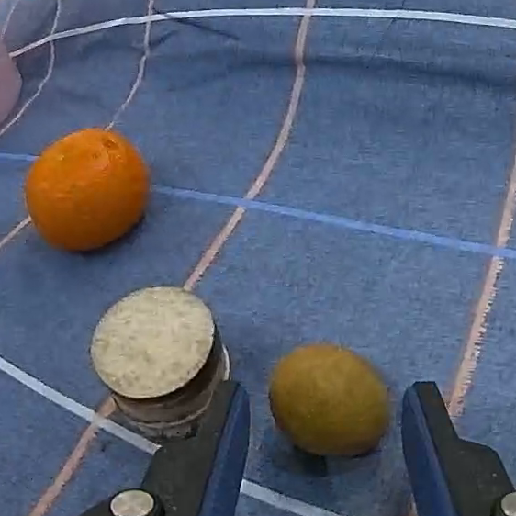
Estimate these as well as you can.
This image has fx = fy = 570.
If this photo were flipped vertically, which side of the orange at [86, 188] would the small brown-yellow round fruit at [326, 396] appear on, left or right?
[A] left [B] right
[B]

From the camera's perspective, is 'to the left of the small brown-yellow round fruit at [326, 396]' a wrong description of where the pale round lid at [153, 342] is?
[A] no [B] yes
[A]

